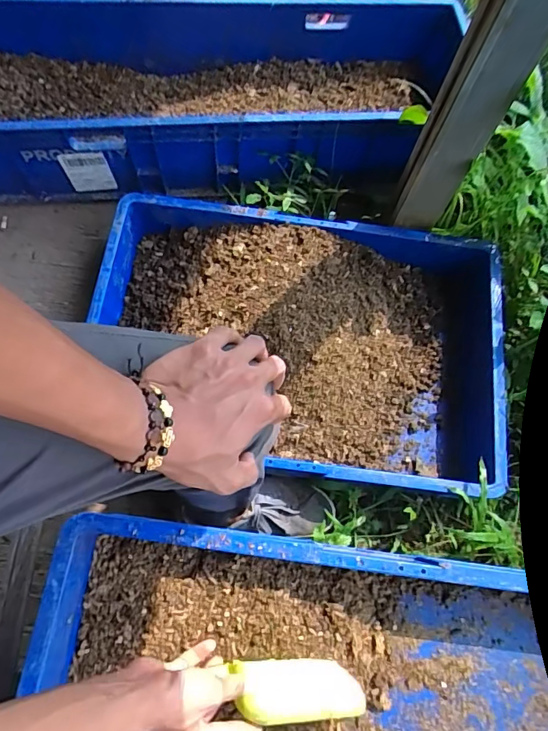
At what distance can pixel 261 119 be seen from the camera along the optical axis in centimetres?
83.3

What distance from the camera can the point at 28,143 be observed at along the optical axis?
82.0cm

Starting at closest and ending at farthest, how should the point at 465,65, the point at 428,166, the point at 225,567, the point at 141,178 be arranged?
the point at 225,567, the point at 465,65, the point at 428,166, the point at 141,178

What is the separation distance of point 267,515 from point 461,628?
0.307 m

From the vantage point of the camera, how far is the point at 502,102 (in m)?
0.633

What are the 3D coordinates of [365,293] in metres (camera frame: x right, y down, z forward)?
(0.167, -0.132, 0.848)

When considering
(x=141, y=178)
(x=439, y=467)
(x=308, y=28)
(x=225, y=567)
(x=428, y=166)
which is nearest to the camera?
(x=225, y=567)

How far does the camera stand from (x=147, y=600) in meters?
0.539

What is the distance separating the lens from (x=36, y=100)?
0.949 meters

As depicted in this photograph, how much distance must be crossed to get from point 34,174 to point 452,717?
1107mm

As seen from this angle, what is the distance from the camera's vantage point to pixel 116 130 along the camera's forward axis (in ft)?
2.664

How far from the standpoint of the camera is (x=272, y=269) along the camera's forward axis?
2.690 ft

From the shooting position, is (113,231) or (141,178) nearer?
(113,231)

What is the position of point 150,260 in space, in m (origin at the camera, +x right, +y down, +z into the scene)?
(-0.239, -0.205, 0.899)

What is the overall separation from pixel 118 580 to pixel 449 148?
2.536 ft

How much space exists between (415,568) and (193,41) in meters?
1.120

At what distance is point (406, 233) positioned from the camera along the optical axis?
34.34 inches

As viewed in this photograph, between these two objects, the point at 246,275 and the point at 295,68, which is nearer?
the point at 246,275

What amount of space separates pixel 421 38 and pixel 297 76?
326 millimetres

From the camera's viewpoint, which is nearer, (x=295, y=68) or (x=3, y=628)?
(x=3, y=628)

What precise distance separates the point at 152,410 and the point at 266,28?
1.025 meters

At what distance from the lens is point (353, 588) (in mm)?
574

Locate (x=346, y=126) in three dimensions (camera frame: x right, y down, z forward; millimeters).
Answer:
(134, -441, 856)
